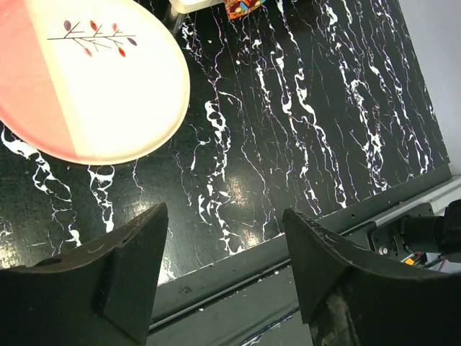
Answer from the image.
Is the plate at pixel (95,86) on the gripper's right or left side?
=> Left.
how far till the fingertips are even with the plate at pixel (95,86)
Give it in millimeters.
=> Around 189 millimeters.
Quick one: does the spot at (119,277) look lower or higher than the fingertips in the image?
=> Lower.
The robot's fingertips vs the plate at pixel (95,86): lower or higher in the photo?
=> Lower.
